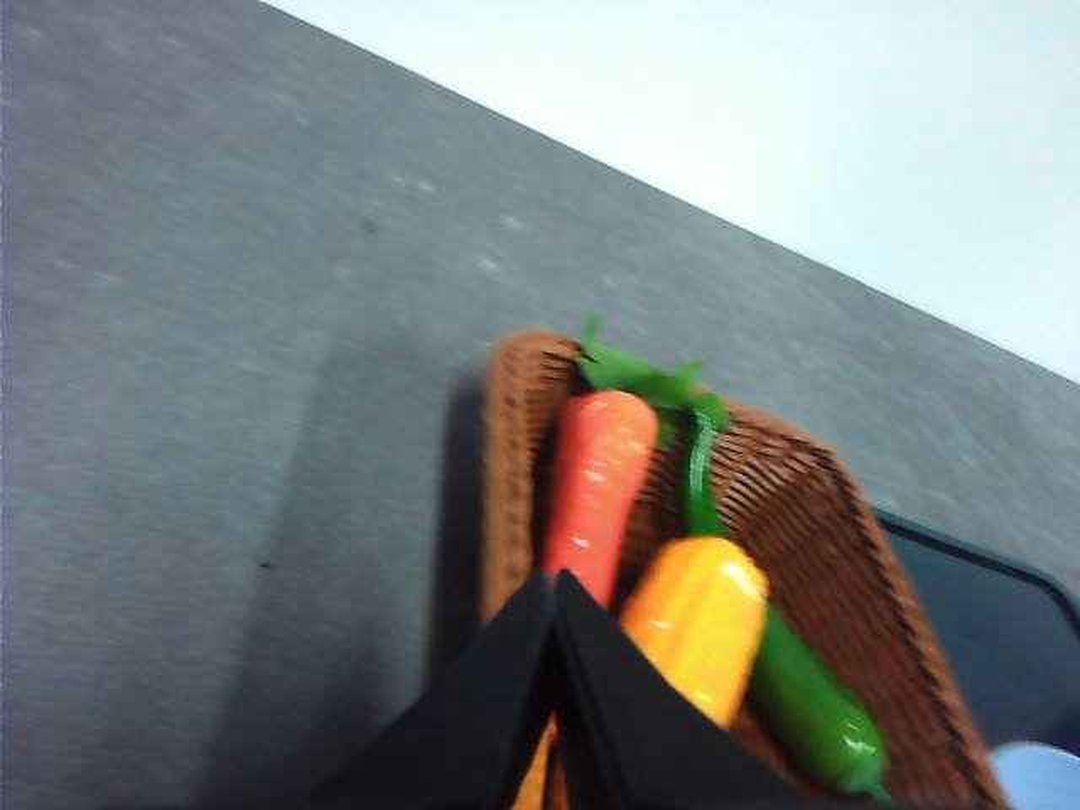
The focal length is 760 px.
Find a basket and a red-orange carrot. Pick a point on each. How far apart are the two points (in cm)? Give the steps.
Basket: at (793, 505), depth ≈ 38.2 cm
Red-orange carrot: at (610, 429), depth ≈ 30.4 cm
Offset across the image ≈ 10.4 cm
Depth offset = 38.2 − 30.4 = 7.8 cm
Straight-line distance = √(offset across the image² + depth offset²) = √(10.4² + 7.8²) = 13.0 cm
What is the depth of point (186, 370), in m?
0.315
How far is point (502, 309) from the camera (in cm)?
46.3
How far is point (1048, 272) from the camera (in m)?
0.860
